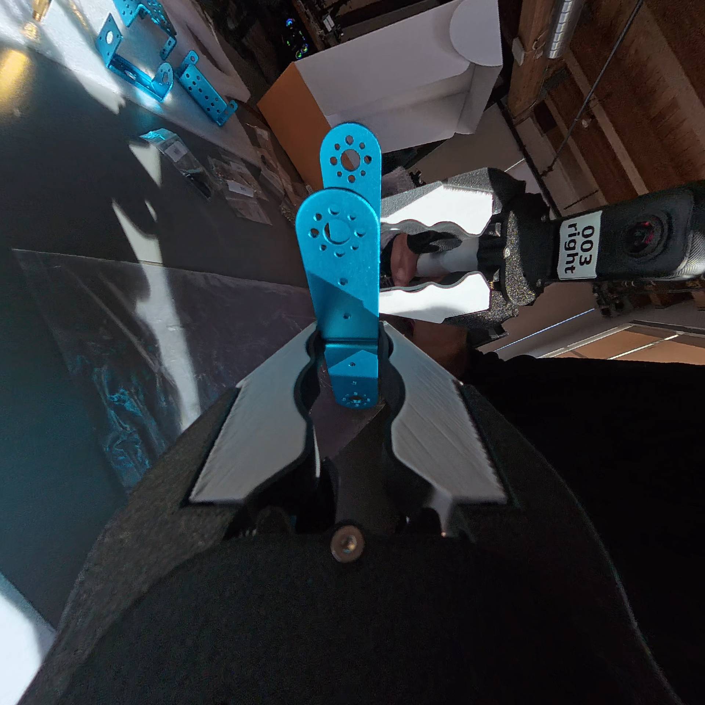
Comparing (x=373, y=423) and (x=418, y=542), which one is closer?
(x=418, y=542)

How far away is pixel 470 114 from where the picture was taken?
0.654m

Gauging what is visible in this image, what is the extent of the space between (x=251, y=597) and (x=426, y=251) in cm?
22.8

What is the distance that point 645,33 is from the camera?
2691 mm

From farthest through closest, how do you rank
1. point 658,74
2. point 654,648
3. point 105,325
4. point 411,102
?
point 658,74 > point 411,102 > point 654,648 > point 105,325

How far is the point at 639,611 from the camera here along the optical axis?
18.7cm

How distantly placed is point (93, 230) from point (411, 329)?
16.26 inches

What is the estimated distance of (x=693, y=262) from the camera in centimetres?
13.6

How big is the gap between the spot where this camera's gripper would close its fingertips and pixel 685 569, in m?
0.269

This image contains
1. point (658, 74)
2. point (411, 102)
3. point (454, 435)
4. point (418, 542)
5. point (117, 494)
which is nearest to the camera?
point (418, 542)

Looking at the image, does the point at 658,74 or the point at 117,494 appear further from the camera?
the point at 658,74

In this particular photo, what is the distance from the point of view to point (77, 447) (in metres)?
0.123

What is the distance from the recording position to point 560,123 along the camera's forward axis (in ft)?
14.741

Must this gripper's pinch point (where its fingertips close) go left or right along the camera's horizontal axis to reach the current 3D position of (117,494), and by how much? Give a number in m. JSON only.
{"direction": "left", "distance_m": 0.101}

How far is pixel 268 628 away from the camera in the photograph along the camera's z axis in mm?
42

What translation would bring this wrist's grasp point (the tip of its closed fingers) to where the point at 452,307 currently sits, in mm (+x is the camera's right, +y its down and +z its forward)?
(61, -13, 28)

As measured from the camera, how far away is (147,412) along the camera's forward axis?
0.151 m

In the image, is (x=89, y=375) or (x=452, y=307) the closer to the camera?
(x=89, y=375)

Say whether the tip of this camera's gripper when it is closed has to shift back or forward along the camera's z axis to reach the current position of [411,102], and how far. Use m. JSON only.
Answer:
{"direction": "forward", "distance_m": 0.525}

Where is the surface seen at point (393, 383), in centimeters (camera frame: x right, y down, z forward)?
(1.4, 1.1, 10.2)

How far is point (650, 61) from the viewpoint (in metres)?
3.038

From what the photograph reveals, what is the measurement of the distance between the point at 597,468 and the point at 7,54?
50.5 centimetres

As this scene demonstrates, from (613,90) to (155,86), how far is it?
542.1 cm

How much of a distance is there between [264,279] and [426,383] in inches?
9.30

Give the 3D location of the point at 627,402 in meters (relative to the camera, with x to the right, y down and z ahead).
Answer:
(0.282, 0.051, 0.303)

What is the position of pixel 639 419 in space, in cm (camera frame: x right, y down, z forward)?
(27.5, 6.4, 28.3)

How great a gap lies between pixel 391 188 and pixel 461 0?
346 millimetres
